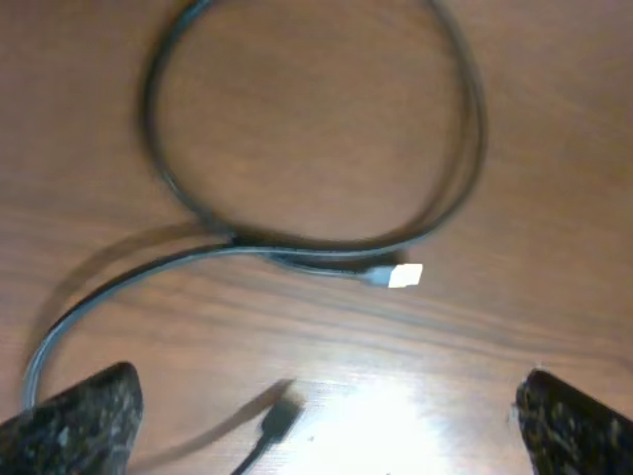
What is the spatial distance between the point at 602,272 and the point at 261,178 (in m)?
0.266

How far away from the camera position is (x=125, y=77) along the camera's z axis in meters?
0.198

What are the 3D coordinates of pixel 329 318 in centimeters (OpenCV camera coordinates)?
(0.7, 4.6, 24.4)

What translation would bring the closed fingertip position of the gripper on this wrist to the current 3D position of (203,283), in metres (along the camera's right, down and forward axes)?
(-0.061, -0.011, 0.125)

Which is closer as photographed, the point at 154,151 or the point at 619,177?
the point at 154,151

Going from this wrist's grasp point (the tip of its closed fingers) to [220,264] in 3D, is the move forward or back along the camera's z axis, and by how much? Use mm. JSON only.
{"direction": "forward", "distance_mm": 127}

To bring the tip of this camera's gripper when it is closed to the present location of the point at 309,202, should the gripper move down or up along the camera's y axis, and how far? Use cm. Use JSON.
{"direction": "up", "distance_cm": 5.3}

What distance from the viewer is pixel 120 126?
0.657 feet

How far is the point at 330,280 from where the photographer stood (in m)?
0.242

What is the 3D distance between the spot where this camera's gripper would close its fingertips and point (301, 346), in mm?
149

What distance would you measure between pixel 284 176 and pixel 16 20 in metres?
0.130

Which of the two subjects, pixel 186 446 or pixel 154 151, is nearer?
pixel 154 151

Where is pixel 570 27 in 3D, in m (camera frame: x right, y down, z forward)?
(0.169, -0.140, 0.274)

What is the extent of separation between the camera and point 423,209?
256mm

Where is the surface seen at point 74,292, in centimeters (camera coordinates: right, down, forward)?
(-11.1, 2.5, 20.3)

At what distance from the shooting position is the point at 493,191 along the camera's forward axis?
270mm

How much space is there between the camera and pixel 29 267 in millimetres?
196

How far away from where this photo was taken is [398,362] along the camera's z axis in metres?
0.263

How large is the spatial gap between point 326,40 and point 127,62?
0.321 ft

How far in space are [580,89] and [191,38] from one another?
25.4 cm

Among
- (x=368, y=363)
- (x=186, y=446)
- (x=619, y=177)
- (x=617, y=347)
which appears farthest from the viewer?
(x=617, y=347)

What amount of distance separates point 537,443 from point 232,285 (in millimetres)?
166

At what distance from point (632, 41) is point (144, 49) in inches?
12.78

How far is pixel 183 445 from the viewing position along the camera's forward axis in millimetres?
227

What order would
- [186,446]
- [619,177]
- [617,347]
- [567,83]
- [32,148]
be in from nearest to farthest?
[32,148] → [186,446] → [567,83] → [619,177] → [617,347]

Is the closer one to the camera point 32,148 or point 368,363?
point 32,148

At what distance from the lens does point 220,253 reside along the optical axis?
0.723ft
